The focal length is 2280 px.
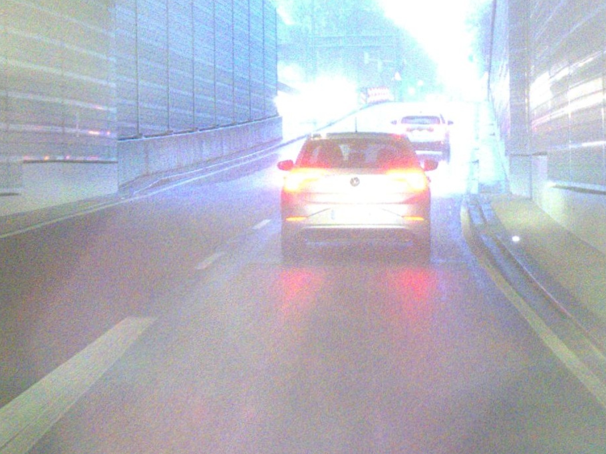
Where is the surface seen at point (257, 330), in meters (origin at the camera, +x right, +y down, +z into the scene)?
(-0.32, 0.73, 16.42)

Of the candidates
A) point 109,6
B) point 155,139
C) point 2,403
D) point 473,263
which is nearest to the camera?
point 2,403

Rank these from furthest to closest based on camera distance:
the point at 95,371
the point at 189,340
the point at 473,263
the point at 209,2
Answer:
1. the point at 209,2
2. the point at 473,263
3. the point at 189,340
4. the point at 95,371

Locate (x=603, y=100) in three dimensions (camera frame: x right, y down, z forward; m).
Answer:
(3.71, -1.56, 28.08)

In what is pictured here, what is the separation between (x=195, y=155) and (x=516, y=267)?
33.7 m

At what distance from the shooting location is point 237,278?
21.7 m

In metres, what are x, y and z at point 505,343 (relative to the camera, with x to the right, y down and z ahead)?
(1.36, 0.77, 15.26)

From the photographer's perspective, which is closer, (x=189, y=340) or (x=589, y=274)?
(x=189, y=340)

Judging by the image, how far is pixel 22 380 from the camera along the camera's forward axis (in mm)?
13430

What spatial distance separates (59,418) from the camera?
11775mm

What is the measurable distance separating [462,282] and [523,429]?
9787 mm

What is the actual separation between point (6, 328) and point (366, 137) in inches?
366

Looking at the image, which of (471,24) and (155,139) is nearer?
(471,24)

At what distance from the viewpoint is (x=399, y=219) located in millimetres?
24664

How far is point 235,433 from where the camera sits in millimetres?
11168

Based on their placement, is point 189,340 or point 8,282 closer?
point 189,340

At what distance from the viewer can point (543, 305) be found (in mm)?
18555

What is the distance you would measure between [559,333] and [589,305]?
213 cm

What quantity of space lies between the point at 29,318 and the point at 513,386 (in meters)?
5.82

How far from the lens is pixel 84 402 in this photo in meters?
12.4

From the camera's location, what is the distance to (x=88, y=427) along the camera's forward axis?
11288mm

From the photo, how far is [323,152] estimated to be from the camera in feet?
81.4

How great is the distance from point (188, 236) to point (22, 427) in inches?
687
